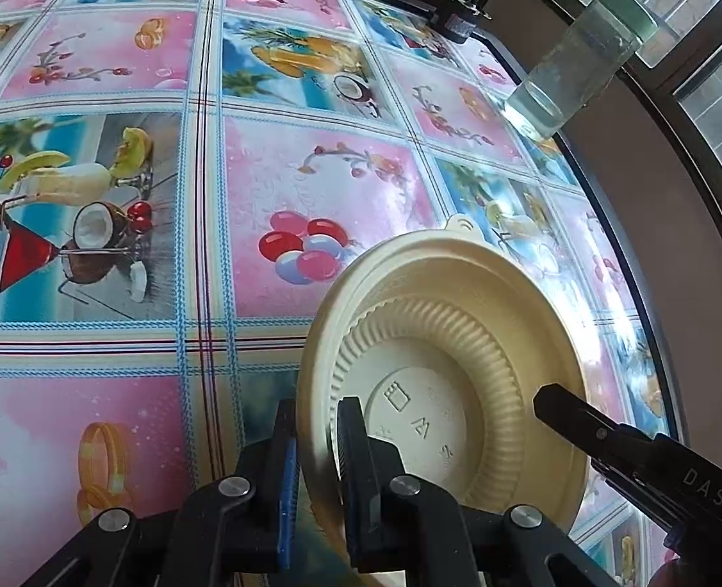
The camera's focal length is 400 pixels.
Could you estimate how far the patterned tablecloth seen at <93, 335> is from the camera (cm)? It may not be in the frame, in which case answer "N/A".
12.4
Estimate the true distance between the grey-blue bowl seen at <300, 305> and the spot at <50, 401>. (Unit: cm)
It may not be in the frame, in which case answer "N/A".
N/A
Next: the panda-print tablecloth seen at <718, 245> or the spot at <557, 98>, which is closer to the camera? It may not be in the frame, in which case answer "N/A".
N/A
